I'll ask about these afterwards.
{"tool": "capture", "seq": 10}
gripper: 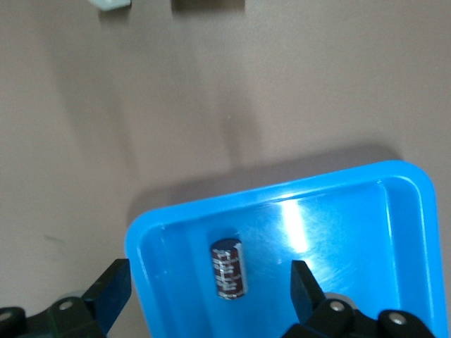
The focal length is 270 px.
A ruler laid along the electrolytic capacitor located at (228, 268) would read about 53 millimeters.
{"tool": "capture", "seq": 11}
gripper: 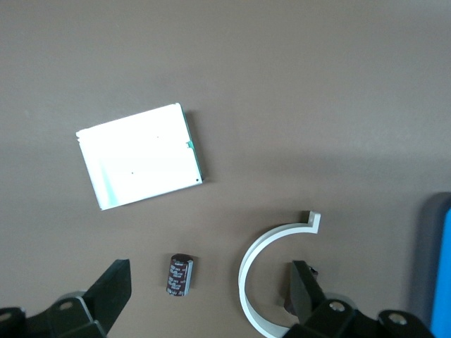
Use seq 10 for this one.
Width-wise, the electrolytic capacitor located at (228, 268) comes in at 26 millimeters.
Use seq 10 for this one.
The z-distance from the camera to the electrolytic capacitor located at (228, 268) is 237 millimeters.
